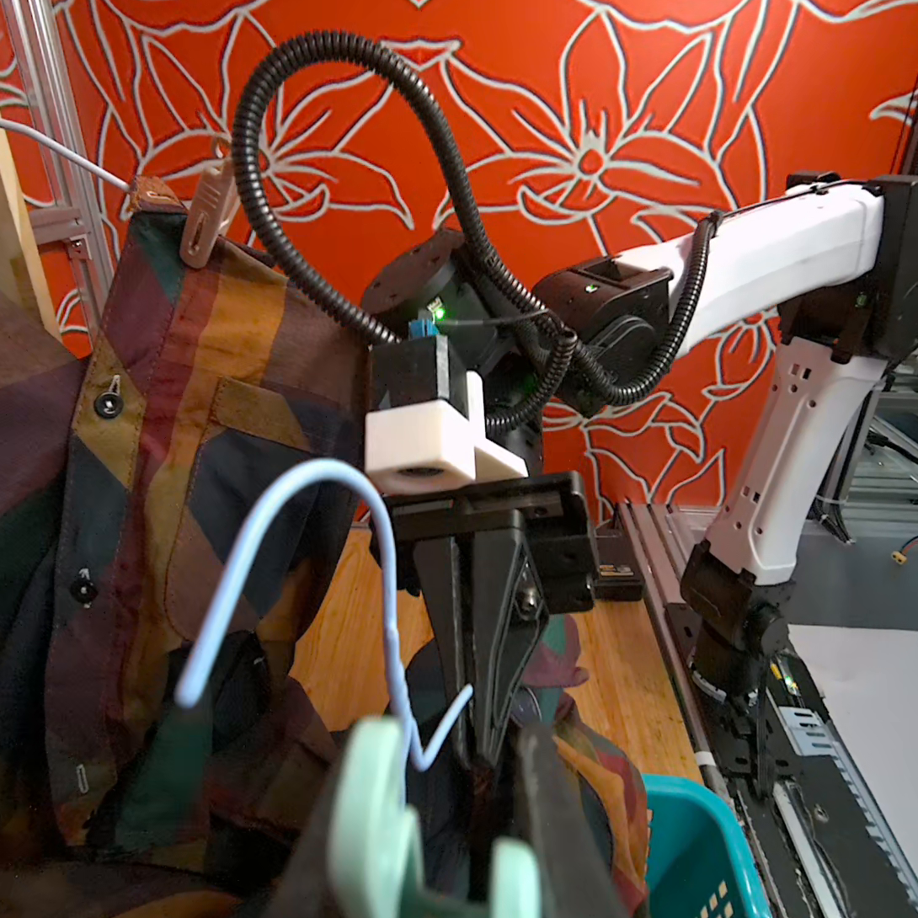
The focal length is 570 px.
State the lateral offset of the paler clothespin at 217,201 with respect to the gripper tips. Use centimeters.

10.8 centimeters left.

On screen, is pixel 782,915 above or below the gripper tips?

Below.

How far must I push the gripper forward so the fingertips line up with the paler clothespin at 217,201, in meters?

Around 0.213 meters.

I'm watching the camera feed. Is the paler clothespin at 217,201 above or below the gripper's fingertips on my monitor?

Above.

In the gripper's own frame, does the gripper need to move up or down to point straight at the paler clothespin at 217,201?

Up.

